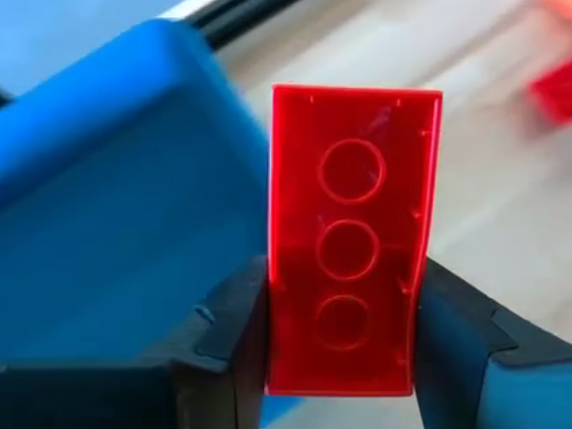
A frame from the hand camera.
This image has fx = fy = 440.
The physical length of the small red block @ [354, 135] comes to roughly 6.3 cm.
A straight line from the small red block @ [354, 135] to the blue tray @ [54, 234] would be 23.5 cm long.
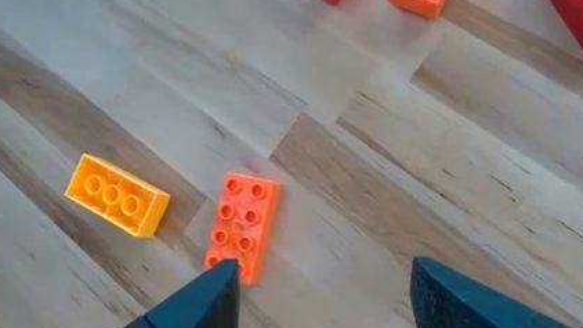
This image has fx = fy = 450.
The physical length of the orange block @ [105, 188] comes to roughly 6.6 cm.
